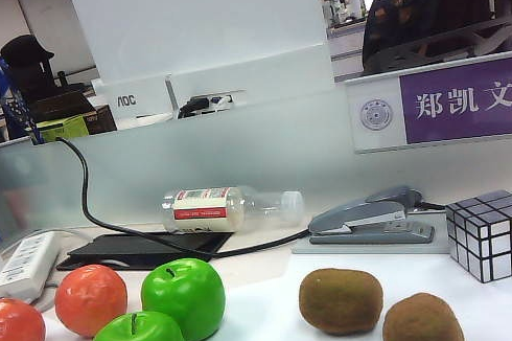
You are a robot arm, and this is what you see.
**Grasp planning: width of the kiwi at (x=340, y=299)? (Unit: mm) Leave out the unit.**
67

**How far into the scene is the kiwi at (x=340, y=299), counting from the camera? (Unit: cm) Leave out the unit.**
39.0

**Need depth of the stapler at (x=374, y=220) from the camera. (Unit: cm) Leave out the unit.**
52.8

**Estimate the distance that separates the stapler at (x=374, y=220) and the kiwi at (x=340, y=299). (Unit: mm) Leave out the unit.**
169

